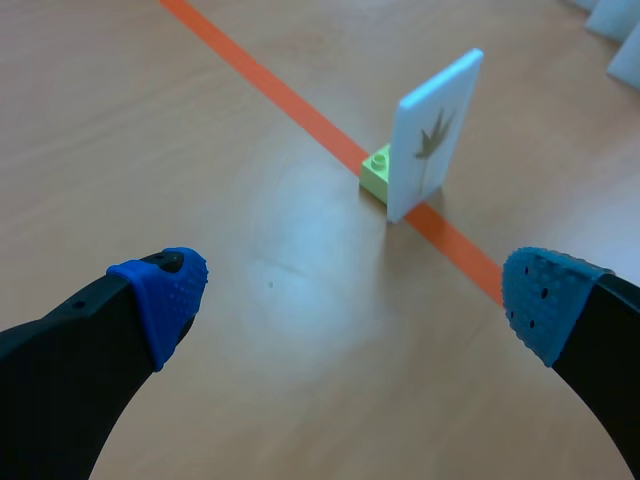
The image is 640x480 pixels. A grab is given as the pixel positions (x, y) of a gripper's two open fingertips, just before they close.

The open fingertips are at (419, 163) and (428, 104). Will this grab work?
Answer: No

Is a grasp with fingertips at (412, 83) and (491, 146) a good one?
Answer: Yes

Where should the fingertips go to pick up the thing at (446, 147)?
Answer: [[389, 104], [470, 156]]

